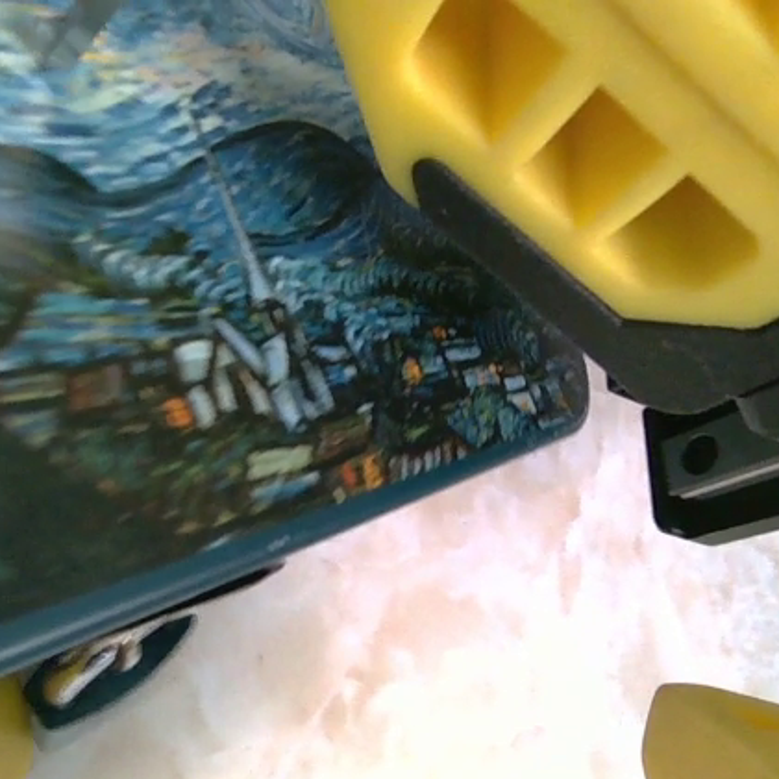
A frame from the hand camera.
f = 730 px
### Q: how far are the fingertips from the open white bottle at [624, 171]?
The camera can't see the open white bottle from here.

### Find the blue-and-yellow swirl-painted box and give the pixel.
[121, 315]

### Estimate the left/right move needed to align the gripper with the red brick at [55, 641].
No red brick in view, so I can't say.

